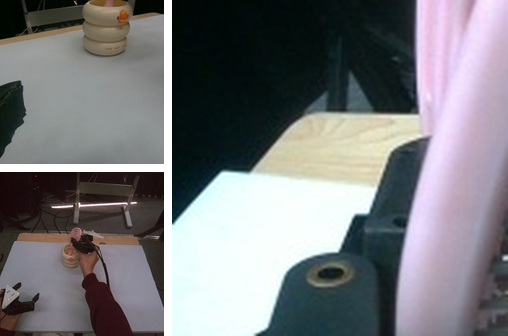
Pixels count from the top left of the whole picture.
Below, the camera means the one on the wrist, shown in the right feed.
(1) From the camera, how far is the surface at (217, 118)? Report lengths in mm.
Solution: 1256 millimeters.
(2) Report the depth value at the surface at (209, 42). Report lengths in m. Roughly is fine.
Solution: 1.22 meters.
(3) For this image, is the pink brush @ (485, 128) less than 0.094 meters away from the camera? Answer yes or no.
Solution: Yes.
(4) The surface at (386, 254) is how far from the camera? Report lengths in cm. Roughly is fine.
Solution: 8 centimeters.
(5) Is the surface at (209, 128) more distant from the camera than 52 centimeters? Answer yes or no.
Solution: Yes.
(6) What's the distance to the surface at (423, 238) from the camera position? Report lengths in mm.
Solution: 60 millimeters.
